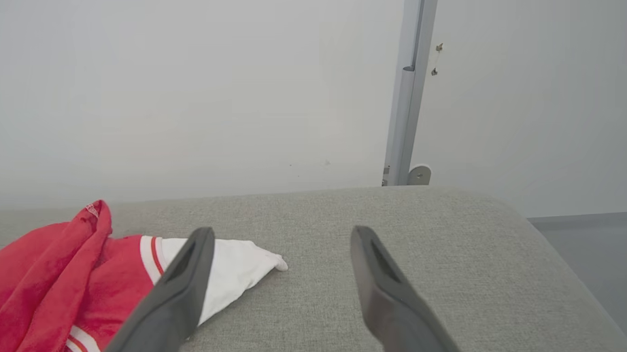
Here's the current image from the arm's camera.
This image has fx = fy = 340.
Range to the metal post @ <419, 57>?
Approximately 59.8 cm.
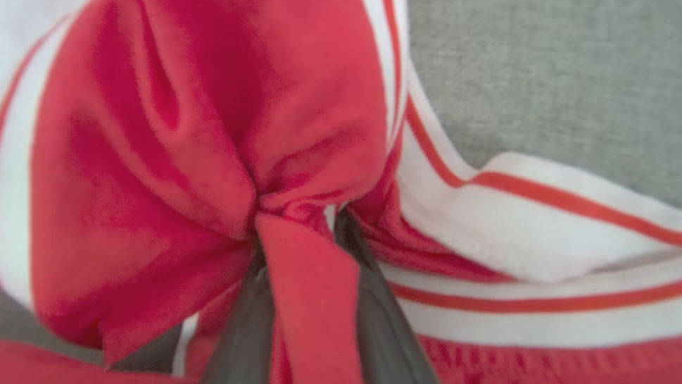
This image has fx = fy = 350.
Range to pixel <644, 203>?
Approximately 9.6 cm.
